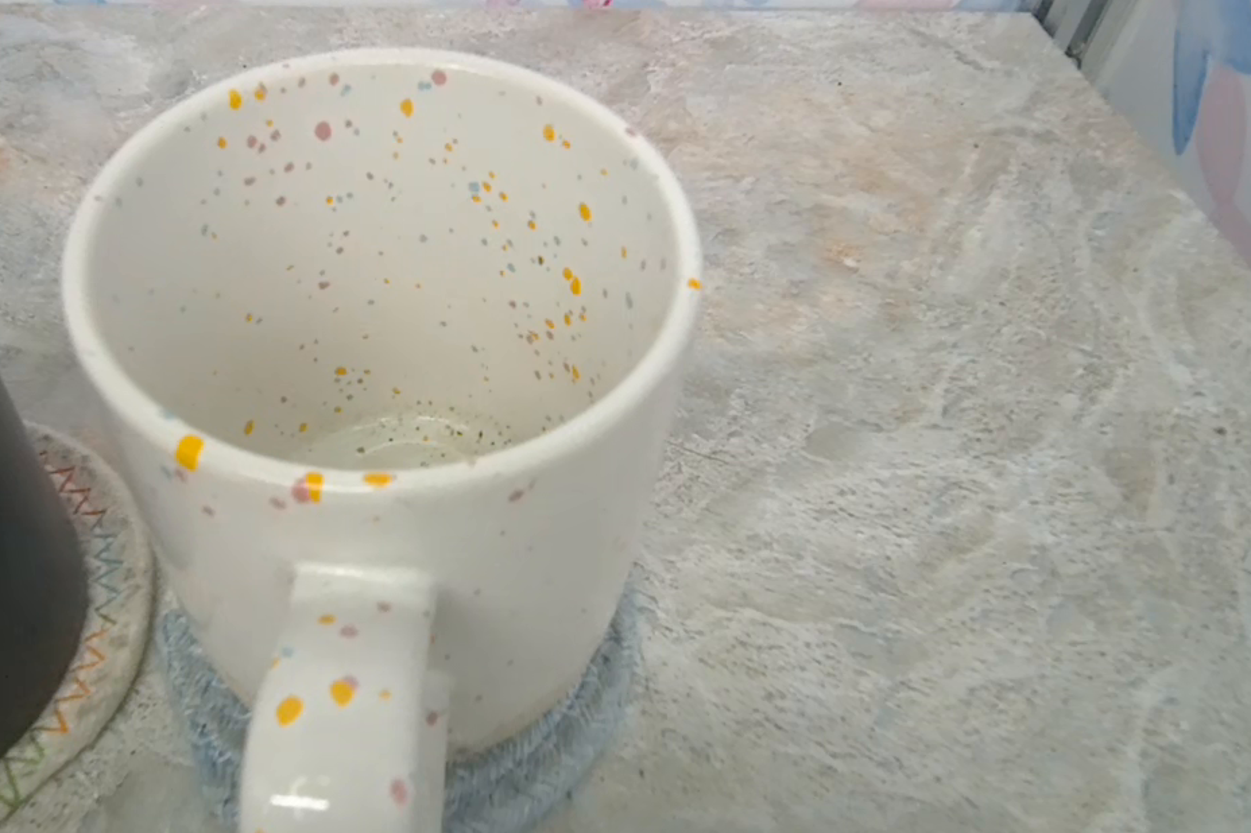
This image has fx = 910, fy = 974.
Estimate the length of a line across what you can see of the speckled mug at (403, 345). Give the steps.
True size: about 11.0 cm
Opposite edges: (312, 56), (524, 726)
Size in the image = sqrt((524 - 312)^2 + (726 - 56)^2) = 703 px
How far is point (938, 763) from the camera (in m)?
0.187
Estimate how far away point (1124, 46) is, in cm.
41.6
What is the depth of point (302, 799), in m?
0.088
